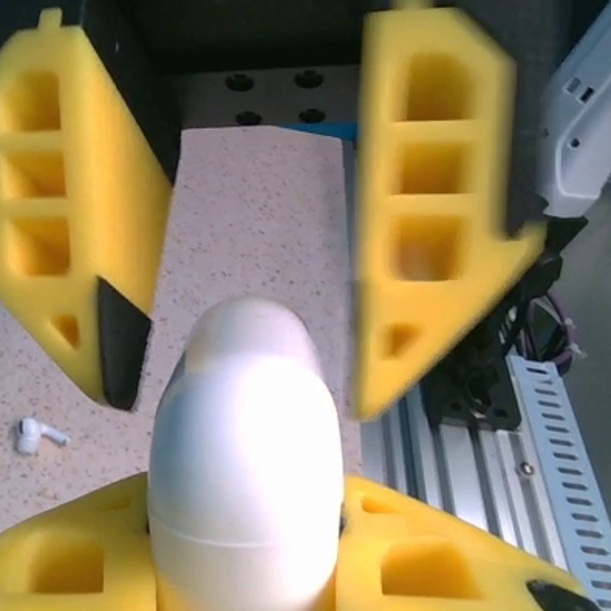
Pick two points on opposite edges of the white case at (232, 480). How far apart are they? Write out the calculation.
Physical size ≈ 2.0 cm
Edges: (147, 480), (342, 480)
Size in pixels = 342 - 147 = 195 px
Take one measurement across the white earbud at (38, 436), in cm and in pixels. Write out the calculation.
Physical size ≈ 3.0 cm
Edges: (16, 436), (67, 436)
Size in pixels = 67 - 16 = 51 px
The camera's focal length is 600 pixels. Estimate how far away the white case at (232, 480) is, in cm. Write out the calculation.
Depth = focal length × physical size / size in pixels = 600 × 2.0 / 195 = 6.2 cm
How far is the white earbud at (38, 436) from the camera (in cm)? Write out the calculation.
Depth = focal length × physical size / size in pixels = 600 × 3.0 / 51 = 35.3 cm
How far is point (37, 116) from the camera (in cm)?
10.3
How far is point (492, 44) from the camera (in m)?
0.085
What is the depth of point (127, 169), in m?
0.110
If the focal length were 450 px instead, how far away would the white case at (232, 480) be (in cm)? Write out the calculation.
Depth = focal length × physical size / size in pixels = 450 × 2.0 / 195 = 4.6 cm
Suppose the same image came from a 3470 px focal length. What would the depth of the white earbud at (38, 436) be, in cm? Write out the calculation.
Depth = focal length × physical size / size in pixels = 3470 × 3.0 / 51 = 204.1 cm
